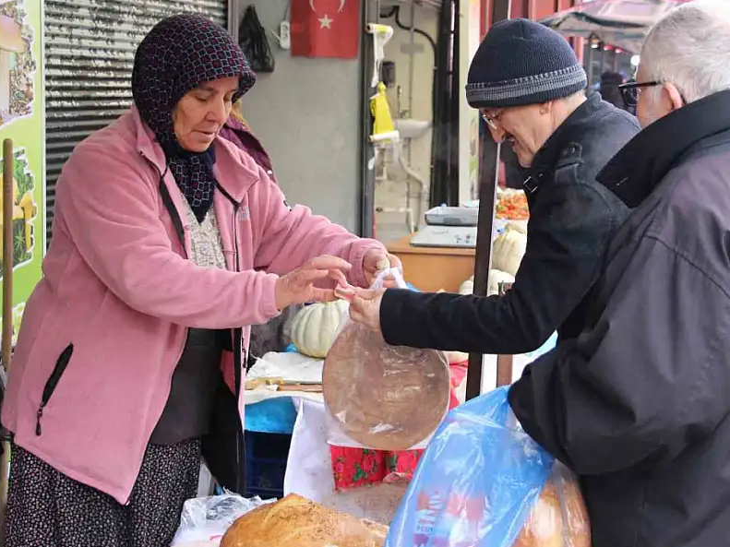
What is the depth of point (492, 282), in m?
4.51
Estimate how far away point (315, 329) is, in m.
3.65
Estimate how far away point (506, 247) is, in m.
5.05
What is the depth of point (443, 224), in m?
5.43
